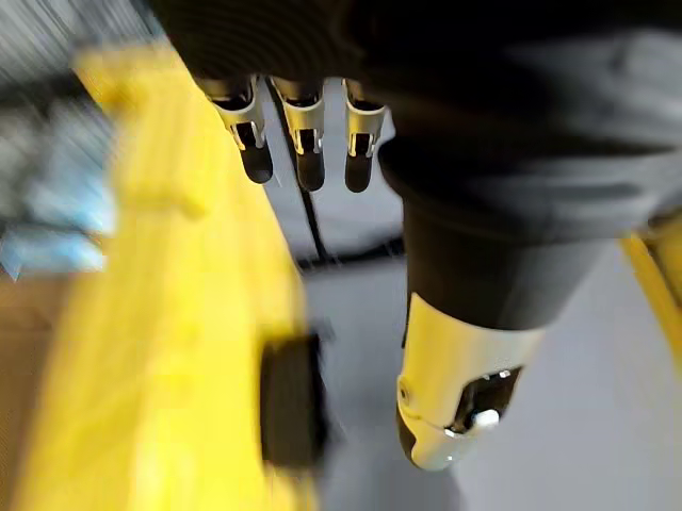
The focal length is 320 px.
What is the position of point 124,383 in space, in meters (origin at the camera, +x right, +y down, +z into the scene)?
(-0.098, 0.052, 0.140)

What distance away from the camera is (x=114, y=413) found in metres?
0.135

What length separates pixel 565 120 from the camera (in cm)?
4.3

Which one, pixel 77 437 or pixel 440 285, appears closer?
pixel 440 285

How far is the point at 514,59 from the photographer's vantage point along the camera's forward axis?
4.2 centimetres

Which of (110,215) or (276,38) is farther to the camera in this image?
(110,215)

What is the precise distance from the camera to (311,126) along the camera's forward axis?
151 mm

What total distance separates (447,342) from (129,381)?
135mm

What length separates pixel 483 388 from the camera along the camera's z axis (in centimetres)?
10.3

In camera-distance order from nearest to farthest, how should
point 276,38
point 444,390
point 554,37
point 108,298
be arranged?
point 554,37, point 276,38, point 444,390, point 108,298

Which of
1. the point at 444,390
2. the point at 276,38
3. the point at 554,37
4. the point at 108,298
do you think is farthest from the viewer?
the point at 108,298

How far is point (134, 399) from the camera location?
5.38 inches

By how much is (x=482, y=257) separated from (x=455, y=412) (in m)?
0.085

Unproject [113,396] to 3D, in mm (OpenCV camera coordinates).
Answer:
(-101, 57, 138)

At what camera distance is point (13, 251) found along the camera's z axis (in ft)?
0.750

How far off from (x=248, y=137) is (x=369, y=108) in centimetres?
5.7

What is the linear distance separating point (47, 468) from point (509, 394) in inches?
7.07

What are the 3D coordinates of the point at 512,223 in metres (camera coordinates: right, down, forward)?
(0.027, -0.007, 0.053)

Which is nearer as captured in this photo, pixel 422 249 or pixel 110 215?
pixel 422 249

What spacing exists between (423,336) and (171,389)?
0.119 m

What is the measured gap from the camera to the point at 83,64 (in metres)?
0.221

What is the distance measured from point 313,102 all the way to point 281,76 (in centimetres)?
7.1

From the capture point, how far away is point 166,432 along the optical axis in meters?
0.139
